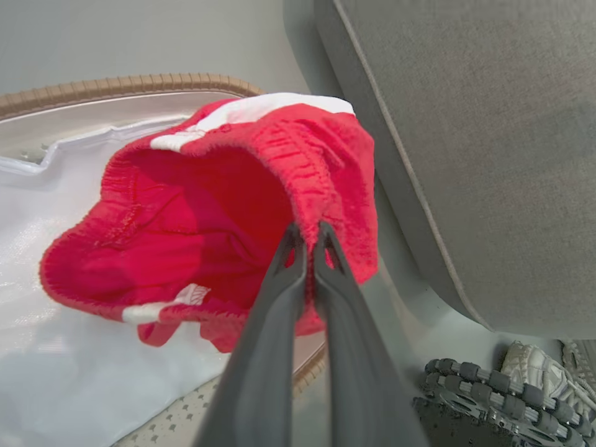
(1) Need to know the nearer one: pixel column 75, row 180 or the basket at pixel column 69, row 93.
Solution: The basket at pixel column 69, row 93.
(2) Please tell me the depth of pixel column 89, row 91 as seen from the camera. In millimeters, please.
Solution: 178 millimeters.
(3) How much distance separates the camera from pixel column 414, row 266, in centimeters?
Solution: 51.8 centimeters.
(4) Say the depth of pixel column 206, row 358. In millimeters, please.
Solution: 258 millimeters.
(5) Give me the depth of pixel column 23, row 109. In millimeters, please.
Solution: 165 millimeters.
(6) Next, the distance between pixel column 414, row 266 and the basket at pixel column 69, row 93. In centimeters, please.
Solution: 50.2 centimeters.
